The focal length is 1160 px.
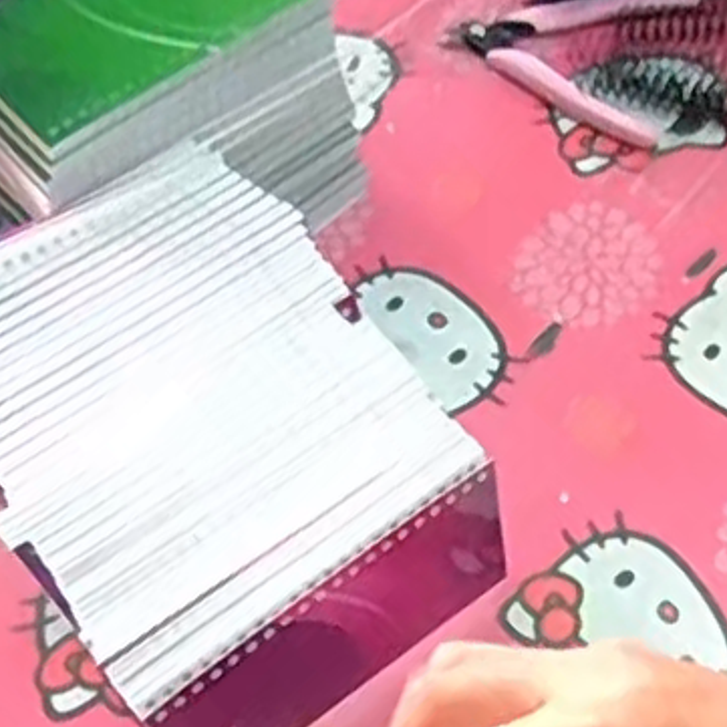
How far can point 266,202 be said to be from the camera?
0.440m

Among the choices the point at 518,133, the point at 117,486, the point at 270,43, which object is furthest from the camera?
the point at 518,133

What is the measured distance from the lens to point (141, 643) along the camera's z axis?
34.5cm

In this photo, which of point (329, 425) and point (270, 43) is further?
point (270, 43)

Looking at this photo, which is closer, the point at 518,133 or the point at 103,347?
the point at 103,347

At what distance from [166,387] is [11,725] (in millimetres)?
134

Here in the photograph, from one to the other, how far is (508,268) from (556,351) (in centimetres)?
4.9

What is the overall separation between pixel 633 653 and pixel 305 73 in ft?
0.993

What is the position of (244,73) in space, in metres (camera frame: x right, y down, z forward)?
(-0.044, -0.110, 0.460)

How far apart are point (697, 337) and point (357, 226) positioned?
0.159 metres

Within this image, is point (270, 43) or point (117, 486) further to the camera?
point (270, 43)

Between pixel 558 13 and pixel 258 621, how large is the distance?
1.212ft

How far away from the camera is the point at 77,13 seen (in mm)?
467

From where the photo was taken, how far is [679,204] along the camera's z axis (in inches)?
20.54

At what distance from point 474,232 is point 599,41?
13.0cm

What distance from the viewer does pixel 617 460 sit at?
0.452 meters

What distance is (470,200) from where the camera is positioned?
21.02 inches

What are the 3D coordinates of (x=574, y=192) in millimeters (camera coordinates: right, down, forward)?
(97, -78, 533)

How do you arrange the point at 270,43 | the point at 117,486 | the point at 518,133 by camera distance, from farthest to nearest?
the point at 518,133 → the point at 270,43 → the point at 117,486

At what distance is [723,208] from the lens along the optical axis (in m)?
0.520

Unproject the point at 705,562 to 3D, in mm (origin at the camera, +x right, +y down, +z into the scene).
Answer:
(129, 75, 426)

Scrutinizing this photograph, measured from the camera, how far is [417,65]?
1.915 ft

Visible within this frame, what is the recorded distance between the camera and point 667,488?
44.3 centimetres
